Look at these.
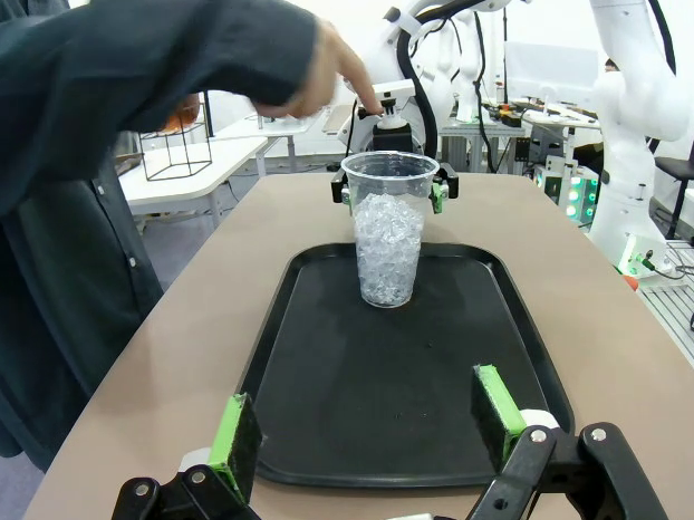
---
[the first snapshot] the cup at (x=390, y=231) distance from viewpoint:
14.6in.
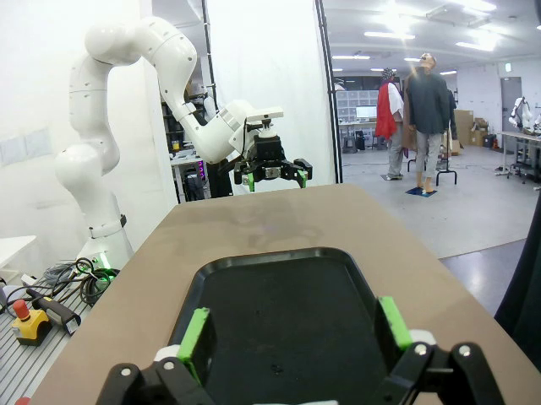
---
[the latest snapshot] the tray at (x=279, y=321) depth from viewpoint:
14.9in.
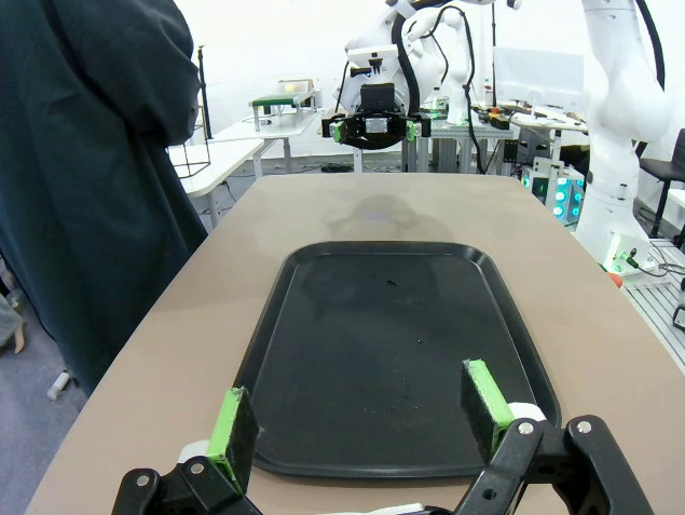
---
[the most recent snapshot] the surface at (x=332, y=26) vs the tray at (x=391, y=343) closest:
The tray at (x=391, y=343).
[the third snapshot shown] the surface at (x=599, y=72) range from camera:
22.5in.
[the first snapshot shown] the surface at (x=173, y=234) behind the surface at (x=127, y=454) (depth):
103.6in.
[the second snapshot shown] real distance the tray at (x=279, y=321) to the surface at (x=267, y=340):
1.5in.
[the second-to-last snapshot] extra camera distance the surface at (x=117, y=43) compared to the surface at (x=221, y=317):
6.1in.
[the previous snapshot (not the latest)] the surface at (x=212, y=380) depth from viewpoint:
11.5in.
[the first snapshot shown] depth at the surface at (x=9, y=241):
11.4in.
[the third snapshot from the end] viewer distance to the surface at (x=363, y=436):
11.2in.
